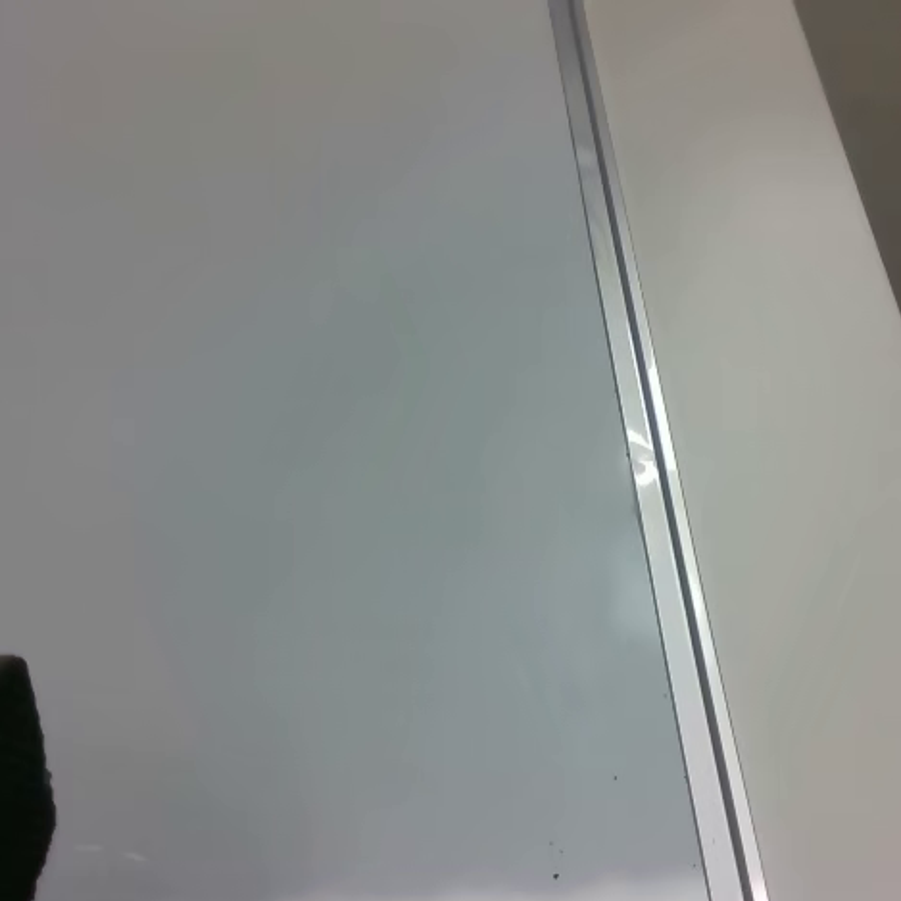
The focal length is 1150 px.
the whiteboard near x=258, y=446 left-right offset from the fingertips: 91 mm left
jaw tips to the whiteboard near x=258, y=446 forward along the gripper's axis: 295 mm
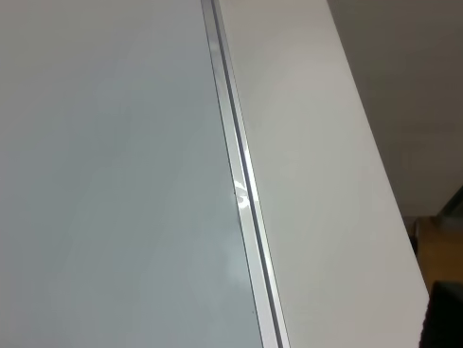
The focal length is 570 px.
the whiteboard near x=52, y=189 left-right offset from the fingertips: 91 mm left
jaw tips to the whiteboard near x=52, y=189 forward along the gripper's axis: 295 mm
